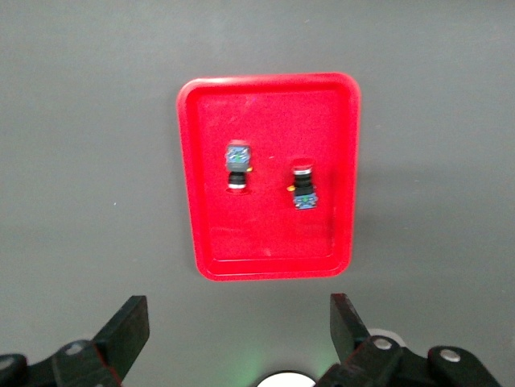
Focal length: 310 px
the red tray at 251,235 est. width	269 millimetres
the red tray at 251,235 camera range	550 millimetres
